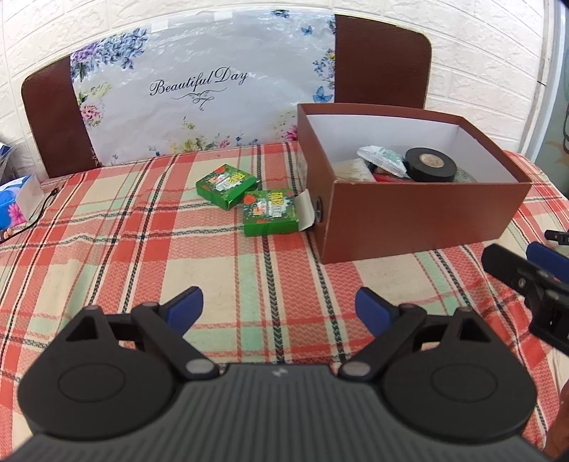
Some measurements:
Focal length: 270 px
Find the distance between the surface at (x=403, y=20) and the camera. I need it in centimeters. 34.0 centimeters
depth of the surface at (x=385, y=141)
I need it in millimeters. 361 millimeters
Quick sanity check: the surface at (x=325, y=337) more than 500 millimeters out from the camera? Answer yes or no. no
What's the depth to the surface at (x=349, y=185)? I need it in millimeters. 195 millimeters
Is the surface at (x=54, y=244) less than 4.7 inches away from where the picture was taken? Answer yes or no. no
